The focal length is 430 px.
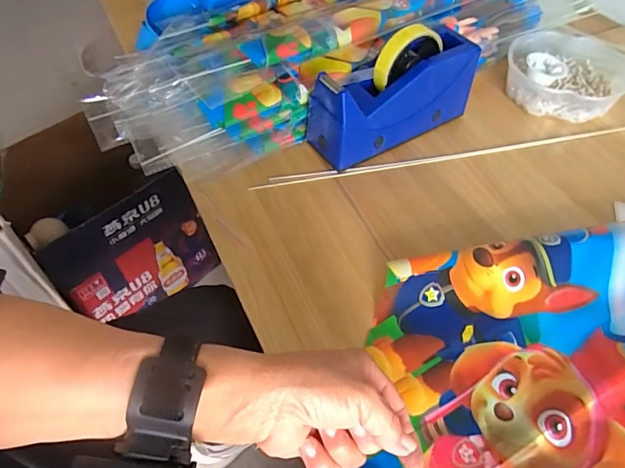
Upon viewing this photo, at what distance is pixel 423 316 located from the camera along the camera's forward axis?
1.250ft

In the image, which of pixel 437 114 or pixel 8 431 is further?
pixel 437 114

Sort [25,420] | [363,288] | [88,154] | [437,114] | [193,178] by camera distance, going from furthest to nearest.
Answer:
1. [88,154]
2. [437,114]
3. [193,178]
4. [363,288]
5. [25,420]

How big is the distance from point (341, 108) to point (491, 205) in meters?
0.199

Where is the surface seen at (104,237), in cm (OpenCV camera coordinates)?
(-34.7, 0.7, 73.0)

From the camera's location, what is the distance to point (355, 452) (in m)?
0.278

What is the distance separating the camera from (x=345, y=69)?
20.04 inches

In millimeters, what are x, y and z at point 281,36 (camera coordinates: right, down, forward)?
(-34, -218, 478)

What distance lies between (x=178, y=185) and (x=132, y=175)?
9.93 inches

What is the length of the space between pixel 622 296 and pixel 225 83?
45.0cm

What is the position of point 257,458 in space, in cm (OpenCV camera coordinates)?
(-9.7, 40.1, 76.7)

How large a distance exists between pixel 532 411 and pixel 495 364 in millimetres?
42

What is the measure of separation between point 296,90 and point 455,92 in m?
0.190

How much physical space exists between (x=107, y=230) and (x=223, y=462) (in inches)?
17.16

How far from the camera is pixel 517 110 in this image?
578mm

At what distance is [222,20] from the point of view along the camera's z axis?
0.551 meters

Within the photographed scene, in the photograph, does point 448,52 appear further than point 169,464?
Yes

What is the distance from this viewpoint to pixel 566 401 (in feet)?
1.091

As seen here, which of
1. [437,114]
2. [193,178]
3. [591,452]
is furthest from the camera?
[437,114]

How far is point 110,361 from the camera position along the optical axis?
0.233 metres

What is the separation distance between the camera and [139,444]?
0.783 ft

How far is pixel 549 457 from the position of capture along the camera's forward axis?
0.309m

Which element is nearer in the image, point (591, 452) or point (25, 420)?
point (25, 420)
